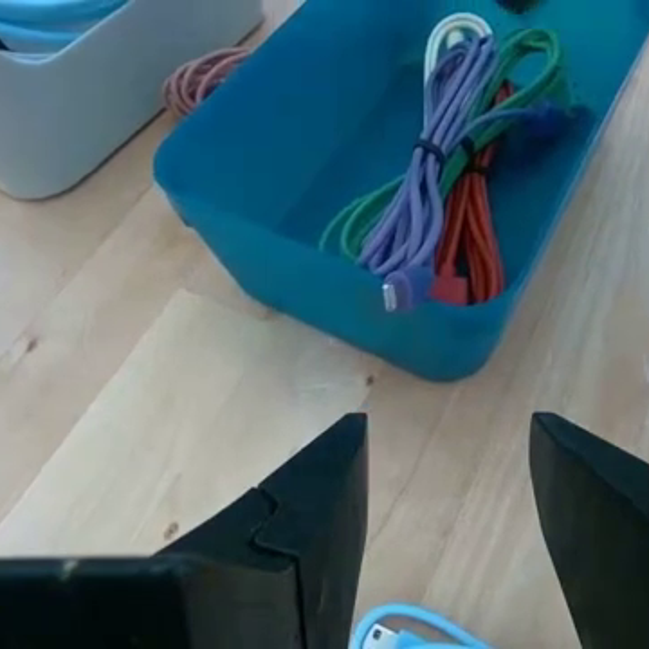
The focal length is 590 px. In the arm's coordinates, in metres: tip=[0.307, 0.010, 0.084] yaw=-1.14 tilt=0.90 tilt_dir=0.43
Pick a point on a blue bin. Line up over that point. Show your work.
Blue bin: at (298, 141)
Where the gripper would land: (426, 540)
Offset right in the picture ≈ -0.051 m
Offset up in the picture ≈ 0.155 m
Picture right, in the arm's axes = (cos(yaw), sin(yaw)) = (cos(-1.14), sin(-1.14)) = (0.418, -0.909)
Picture up, in the arm's axes = (-sin(yaw), cos(yaw)) = (0.909, 0.418)
Move = offset right × picture right + offset up × picture up = -0.051 × (0.418, -0.909) + 0.155 × (0.909, 0.418) = (0.120, 0.111) m
New position = tip + move = (0.307, 0.010) + (0.120, 0.111) = (0.427, 0.121) m
Distance to move = √(0.120² + 0.111²) = 0.163 m
Lined up to begin with (within 0.02 m)? 0.163 ≥ 0.02, so no
